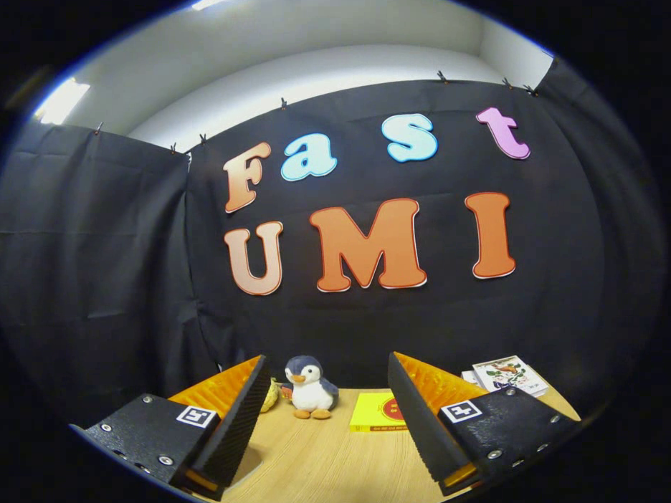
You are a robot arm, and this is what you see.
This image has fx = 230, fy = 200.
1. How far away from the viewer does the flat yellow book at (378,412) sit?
43.6 cm
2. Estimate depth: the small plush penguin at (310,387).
50.0 cm
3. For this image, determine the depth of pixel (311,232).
80.8 cm
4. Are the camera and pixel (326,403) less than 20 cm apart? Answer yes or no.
no
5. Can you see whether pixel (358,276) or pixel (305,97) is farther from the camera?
pixel (305,97)
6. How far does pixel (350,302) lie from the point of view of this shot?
74.5 cm
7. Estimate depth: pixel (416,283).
67.5 cm
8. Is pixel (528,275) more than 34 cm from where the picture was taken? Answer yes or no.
yes
